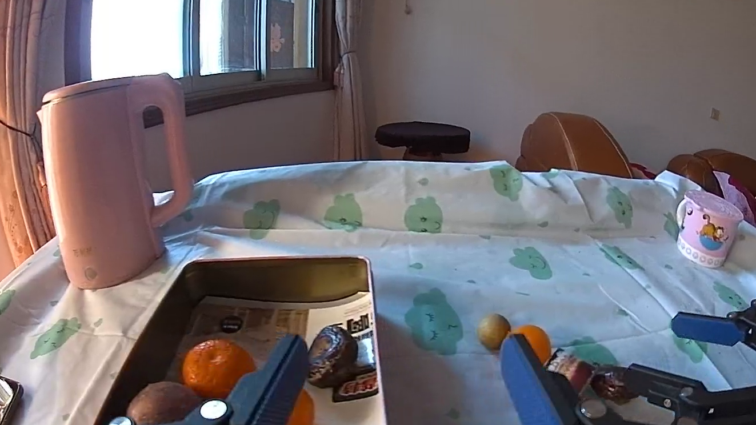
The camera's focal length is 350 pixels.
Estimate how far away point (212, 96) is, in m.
1.176
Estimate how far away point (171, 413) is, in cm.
12.5
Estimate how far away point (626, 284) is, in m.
0.309
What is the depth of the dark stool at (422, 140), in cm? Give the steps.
Real span ~ 57.3 cm
Endpoints: (375, 139), (469, 142)
Apparent span = sqrt((469 - 375)**2 + (142 - 139)**2) = 94 px
Depth = focal length * real span / apparent span = 350 * 57.3 / 94 = 213.4 cm
